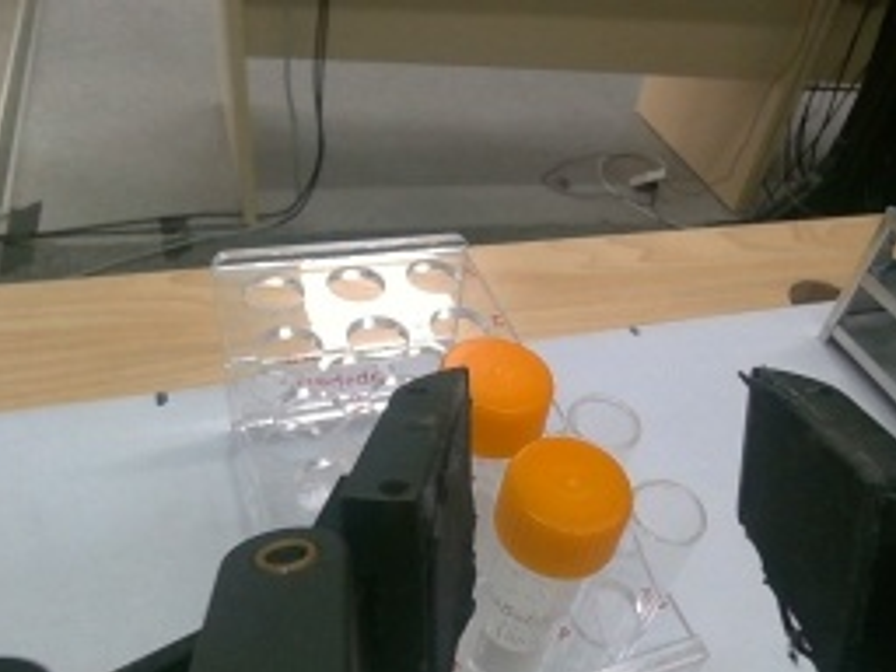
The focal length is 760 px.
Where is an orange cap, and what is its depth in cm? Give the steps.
Position in the image: (565, 498)
Endpoints: (536, 568), (588, 445)
Span in the image = sqrt((588 - 536)**2 + (568 - 445)**2) = 134 px
True span ~ 2.1 cm
Depth = focal length * true span / span in the image = 760 * 2.1 / 134 = 11.9 cm
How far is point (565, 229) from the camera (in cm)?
170.8
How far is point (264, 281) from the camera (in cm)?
21.6
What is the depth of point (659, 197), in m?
1.891
